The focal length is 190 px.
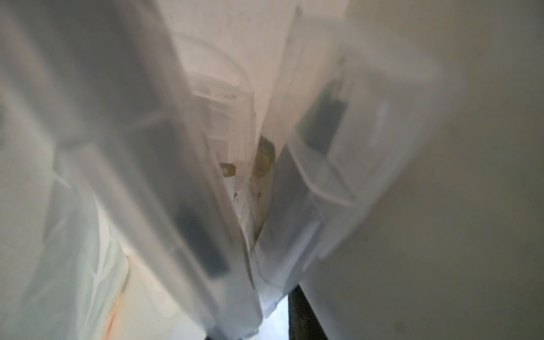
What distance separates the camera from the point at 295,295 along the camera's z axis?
0.081 meters

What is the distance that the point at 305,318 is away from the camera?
0.067 m

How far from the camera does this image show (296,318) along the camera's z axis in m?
0.071

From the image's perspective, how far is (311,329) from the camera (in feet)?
0.207
